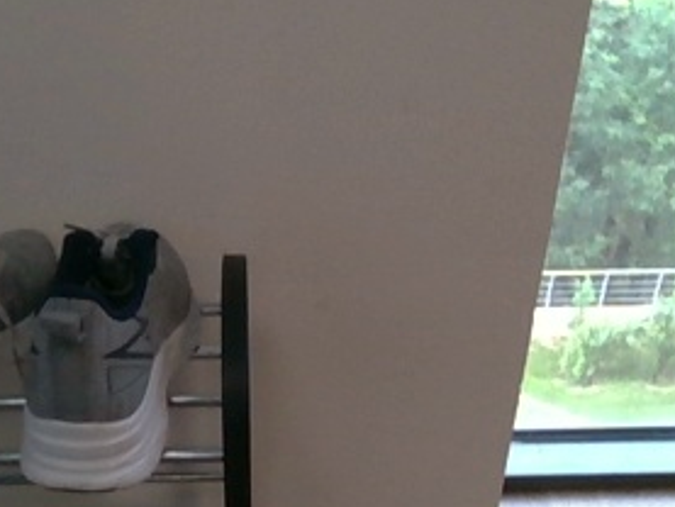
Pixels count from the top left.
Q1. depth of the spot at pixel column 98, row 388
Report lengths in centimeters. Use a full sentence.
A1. The spot at pixel column 98, row 388 has a depth from the camera of 50.4 cm.

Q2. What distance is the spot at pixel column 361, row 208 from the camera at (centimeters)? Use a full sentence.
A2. The spot at pixel column 361, row 208 has a depth from the camera of 65.7 cm.

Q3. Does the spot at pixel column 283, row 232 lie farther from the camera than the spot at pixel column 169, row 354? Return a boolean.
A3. true

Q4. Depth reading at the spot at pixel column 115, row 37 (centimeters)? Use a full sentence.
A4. In camera coordinates, the spot at pixel column 115, row 37 has a depth of 58.6 cm.

